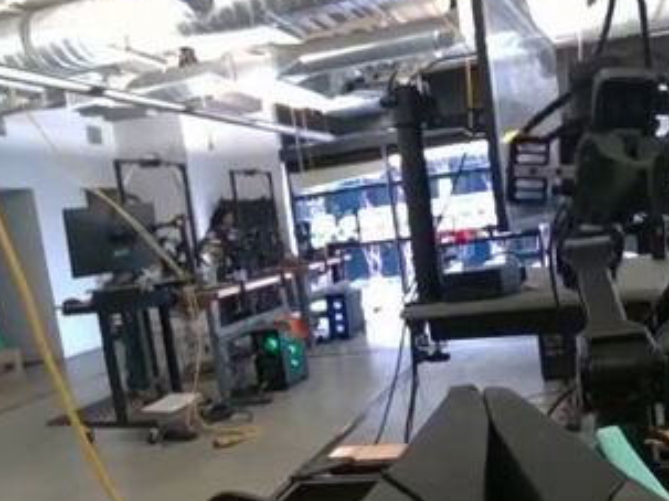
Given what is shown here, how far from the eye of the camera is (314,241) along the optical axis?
5.729 meters

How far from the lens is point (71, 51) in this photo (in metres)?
4.960

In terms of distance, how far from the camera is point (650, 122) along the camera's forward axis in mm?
556

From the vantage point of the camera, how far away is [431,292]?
1328 millimetres

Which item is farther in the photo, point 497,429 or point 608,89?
point 608,89

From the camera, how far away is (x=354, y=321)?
18.628ft

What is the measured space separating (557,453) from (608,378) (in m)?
0.670

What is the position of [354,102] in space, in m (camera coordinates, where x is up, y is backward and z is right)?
(1.163, -5.780, 0.178)

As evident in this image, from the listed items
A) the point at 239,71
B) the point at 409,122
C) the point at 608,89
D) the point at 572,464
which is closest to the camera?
the point at 572,464

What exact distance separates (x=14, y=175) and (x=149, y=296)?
2156 mm

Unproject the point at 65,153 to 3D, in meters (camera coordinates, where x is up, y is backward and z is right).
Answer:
(0.753, -5.994, -2.100)

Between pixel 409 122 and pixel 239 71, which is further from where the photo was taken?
pixel 239 71

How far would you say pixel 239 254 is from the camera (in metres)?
5.222

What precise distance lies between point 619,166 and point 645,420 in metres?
0.331

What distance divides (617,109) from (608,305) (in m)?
0.244

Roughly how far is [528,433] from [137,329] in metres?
5.021

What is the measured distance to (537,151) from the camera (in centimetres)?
57.1

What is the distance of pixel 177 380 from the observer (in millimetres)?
5109

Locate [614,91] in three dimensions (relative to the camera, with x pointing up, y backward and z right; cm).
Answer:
(12.7, -55.7, 22.5)

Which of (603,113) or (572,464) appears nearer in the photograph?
(572,464)

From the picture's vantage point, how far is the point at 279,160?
5.905 m

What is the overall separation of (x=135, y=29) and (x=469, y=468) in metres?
5.028

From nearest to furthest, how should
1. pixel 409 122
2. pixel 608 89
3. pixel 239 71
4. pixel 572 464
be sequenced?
1. pixel 572 464
2. pixel 608 89
3. pixel 409 122
4. pixel 239 71
